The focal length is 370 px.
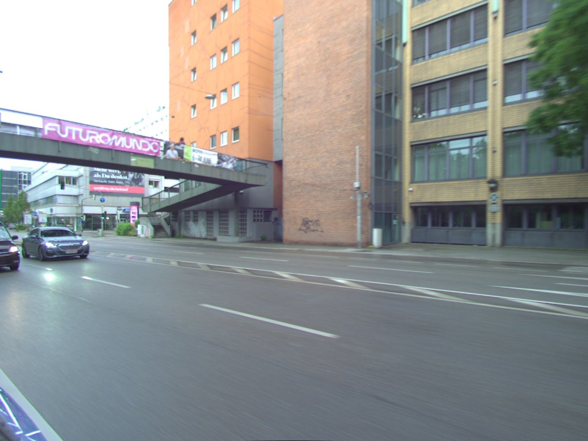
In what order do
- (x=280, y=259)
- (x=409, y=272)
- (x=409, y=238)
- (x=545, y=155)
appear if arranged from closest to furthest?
(x=409, y=272) → (x=280, y=259) → (x=545, y=155) → (x=409, y=238)

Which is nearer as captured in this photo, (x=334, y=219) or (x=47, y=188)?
(x=334, y=219)

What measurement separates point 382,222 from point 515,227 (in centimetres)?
994

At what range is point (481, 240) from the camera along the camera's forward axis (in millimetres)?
23138

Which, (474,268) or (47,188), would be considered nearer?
(474,268)

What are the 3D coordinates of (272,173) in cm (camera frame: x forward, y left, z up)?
(3406, 203, 426)

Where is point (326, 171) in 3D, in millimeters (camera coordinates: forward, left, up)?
(25156, -2229, 3296)

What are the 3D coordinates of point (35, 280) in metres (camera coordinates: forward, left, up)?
(10.26, 7.24, -1.63)

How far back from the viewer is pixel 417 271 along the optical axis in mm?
11614

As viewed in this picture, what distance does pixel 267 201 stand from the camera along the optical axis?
33.7 m

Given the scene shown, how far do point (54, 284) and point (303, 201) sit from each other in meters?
18.7

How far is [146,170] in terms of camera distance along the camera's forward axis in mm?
21228

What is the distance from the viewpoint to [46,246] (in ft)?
53.6

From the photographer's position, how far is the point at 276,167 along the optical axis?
113ft

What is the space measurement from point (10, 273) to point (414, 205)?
22.8 m

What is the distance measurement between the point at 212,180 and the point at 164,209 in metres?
15.1

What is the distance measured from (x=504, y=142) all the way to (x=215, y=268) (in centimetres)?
1949

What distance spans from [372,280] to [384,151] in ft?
54.9

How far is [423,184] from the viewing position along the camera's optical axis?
25.4 meters

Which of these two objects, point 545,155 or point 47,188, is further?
point 47,188

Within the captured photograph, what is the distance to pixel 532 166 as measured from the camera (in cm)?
2165

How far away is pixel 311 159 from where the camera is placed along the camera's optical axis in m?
26.1

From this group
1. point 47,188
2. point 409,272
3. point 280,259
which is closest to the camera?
point 409,272
